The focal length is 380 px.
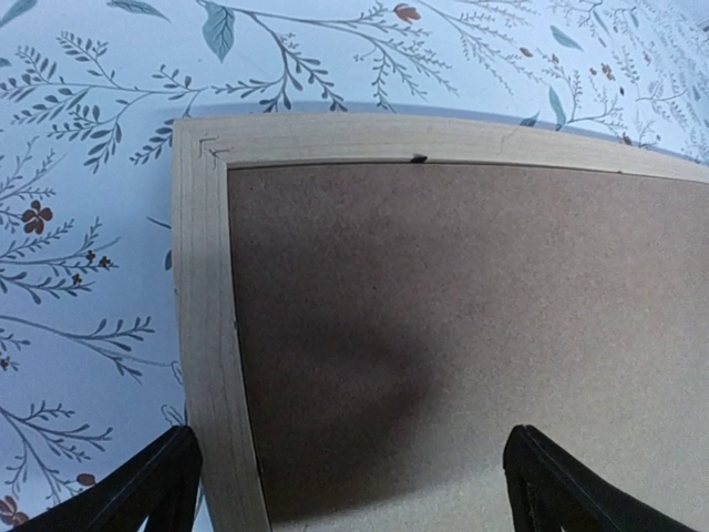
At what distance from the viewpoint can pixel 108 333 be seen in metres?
0.115

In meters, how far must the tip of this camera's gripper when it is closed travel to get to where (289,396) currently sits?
0.026

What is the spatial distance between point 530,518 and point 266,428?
80 mm

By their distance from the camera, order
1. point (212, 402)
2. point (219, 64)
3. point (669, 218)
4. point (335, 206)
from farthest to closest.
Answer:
point (669, 218), point (219, 64), point (335, 206), point (212, 402)

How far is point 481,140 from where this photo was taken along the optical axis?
0.136 metres

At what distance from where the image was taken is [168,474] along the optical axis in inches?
2.96

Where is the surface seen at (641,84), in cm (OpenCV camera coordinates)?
(24.9, -15.1, 23.3)

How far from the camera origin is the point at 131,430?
0.111m

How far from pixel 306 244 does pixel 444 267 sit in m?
0.048

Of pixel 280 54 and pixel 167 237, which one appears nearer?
pixel 167 237

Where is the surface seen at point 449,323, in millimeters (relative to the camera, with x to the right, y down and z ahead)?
(33, 21, 125)

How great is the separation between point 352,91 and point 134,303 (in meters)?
0.124

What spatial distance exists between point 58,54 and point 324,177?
148 mm

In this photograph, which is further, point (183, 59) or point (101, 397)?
point (183, 59)

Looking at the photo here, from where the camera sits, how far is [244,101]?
0.142 metres

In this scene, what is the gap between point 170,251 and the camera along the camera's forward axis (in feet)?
0.412

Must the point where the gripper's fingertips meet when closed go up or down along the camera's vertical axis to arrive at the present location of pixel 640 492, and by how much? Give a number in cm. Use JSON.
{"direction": "down", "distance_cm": 7.7}

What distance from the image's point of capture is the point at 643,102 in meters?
0.226

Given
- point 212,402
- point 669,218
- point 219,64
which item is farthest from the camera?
point 669,218

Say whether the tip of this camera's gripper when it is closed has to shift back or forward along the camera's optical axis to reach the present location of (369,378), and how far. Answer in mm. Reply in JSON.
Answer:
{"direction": "forward", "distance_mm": 22}

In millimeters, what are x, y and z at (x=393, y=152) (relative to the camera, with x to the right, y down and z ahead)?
(15, -37, 126)

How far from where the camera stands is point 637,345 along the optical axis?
14.7 cm

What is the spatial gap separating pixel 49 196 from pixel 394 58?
16.6cm

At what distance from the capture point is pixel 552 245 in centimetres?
14.0

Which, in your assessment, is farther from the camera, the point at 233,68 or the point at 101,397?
the point at 233,68

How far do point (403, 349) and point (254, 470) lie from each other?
61 mm

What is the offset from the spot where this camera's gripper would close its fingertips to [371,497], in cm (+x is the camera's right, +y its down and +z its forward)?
(0.6, 2.7, 1.5)
